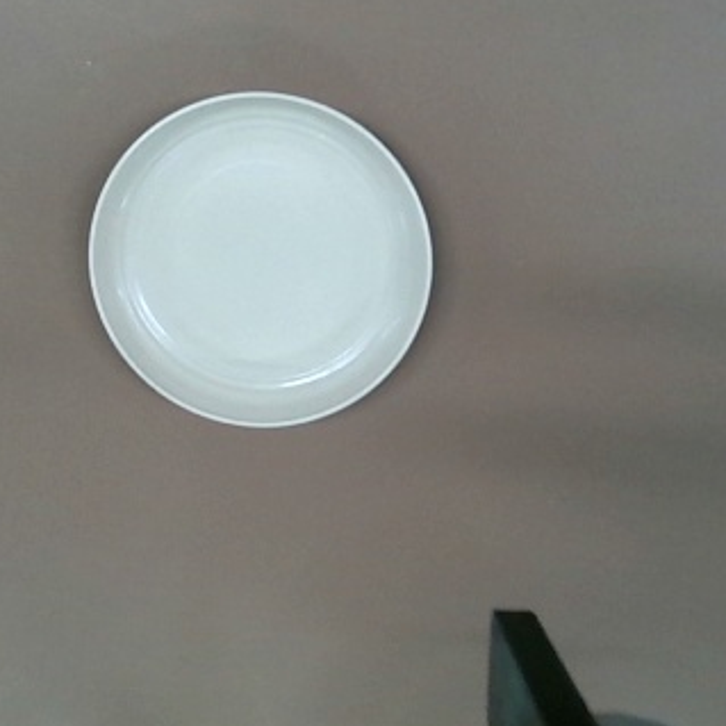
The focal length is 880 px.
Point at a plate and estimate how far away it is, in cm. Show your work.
Pixel: (258, 237)
Edges: (89, 260), (431, 260)
Size in pixels = 431 − 89 = 342 px
Physical size ≈ 19.9 cm
Depth = focal length × physical size ÷ size in pixels = 880 × 19.9 ÷ 342 = 51.2 cm
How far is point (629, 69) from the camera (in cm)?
49.0
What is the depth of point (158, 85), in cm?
51.0
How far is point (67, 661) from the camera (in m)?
0.629
